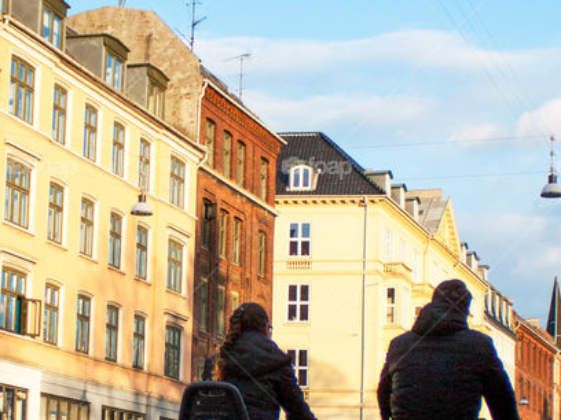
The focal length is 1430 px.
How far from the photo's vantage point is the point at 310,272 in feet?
239

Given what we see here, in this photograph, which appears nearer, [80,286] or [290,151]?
[80,286]

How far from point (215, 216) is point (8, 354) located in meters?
16.5

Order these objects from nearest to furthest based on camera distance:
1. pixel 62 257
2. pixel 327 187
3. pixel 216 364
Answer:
pixel 216 364
pixel 62 257
pixel 327 187

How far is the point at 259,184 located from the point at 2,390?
75.4 feet

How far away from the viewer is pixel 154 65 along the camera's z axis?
170ft

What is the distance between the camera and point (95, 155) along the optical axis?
4400 centimetres

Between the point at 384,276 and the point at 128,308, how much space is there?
2853 cm

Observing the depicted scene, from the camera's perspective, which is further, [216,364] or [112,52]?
[112,52]

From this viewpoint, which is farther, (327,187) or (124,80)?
(327,187)

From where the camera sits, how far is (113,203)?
148 ft

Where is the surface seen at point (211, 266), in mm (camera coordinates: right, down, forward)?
(-2577, 2119, 53200)

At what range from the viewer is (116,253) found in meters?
45.6

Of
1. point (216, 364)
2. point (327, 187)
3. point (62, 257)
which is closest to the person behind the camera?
point (216, 364)

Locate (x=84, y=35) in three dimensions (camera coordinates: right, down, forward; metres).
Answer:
(-6.28, -5.61, 46.17)

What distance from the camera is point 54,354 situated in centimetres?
4089

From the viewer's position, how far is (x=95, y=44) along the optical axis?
4553 cm

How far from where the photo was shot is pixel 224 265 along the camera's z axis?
54729mm

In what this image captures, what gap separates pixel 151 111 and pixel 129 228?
466cm

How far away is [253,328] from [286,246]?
65369 millimetres

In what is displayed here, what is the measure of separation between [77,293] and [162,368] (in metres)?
7.09

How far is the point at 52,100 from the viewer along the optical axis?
41.5 metres

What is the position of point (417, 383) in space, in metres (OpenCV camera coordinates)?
(0.70, 0.89, 7.30)
